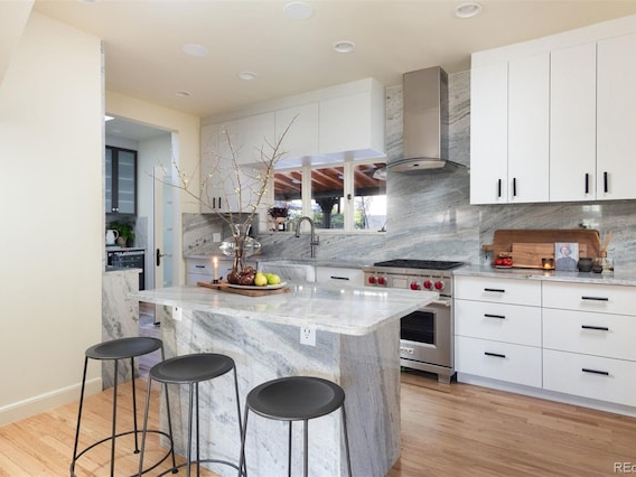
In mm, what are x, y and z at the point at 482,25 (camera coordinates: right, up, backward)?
(1163, 1510, -2842)

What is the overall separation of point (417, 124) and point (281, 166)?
1.78 metres

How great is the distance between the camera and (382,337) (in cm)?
201

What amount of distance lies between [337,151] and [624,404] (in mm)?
2995

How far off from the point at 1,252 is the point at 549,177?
380 centimetres

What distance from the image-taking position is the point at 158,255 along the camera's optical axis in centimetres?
557

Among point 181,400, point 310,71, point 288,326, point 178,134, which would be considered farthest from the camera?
point 178,134

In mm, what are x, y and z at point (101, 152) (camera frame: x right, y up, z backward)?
(-1656, 656, -3147)

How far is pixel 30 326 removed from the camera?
109 inches

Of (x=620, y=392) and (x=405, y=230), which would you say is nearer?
(x=620, y=392)

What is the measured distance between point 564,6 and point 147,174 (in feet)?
20.0

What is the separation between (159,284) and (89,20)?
3.56 metres

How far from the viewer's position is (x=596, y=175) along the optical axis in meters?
2.81

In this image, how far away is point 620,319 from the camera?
2.57 meters

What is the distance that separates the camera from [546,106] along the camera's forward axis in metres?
2.99

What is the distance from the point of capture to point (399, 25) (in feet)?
9.39

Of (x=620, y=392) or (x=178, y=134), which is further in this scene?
(x=178, y=134)

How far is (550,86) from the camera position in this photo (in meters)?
2.97

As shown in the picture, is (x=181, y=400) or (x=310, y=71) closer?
(x=181, y=400)

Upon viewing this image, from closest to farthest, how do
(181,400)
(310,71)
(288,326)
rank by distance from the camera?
(288,326) < (181,400) < (310,71)

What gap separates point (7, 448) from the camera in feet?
7.74

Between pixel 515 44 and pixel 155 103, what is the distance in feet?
12.1

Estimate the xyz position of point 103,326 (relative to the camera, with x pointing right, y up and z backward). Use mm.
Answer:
(-1692, -694, -3249)
